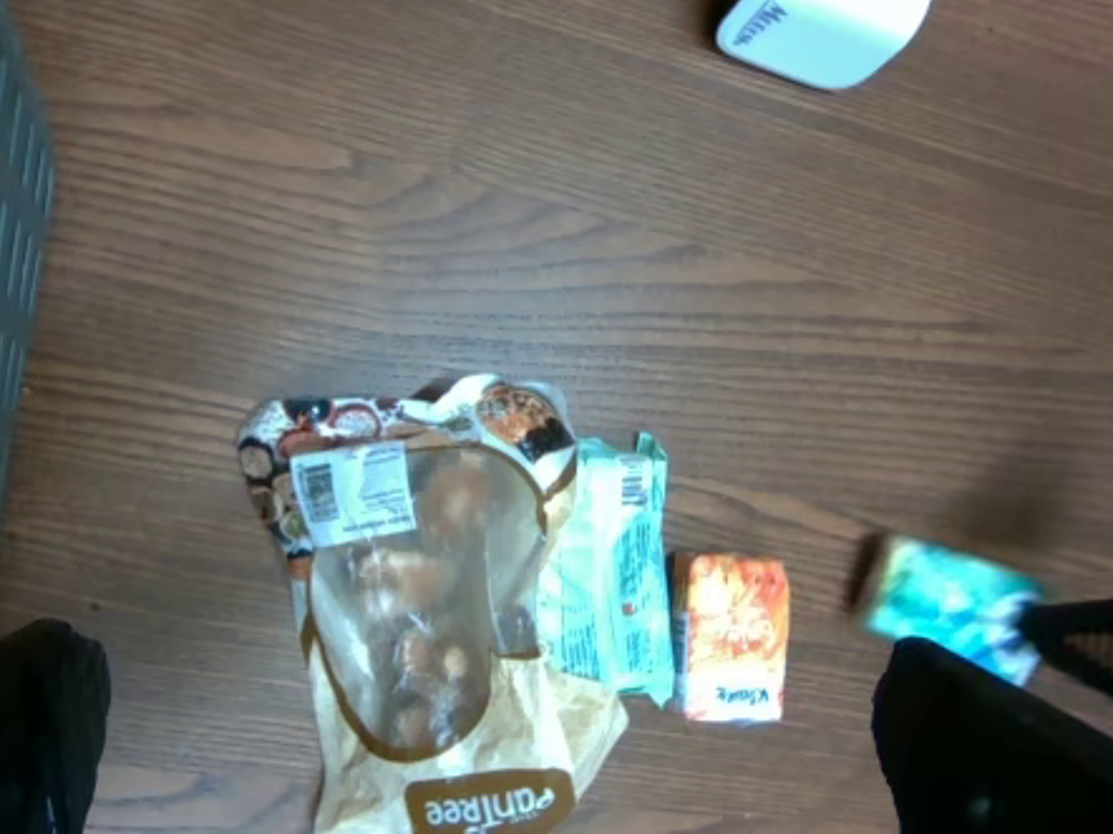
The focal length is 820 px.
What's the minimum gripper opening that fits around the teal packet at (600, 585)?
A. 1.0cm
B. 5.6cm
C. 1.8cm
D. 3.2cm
B
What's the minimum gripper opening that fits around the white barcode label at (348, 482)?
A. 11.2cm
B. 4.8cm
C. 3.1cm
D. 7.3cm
B
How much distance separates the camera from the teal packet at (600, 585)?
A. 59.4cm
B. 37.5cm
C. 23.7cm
B
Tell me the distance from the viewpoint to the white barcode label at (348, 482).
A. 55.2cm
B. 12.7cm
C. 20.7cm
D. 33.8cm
D
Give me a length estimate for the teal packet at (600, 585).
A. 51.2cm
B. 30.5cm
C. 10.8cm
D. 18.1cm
C
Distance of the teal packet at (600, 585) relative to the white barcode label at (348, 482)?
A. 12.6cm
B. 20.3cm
A
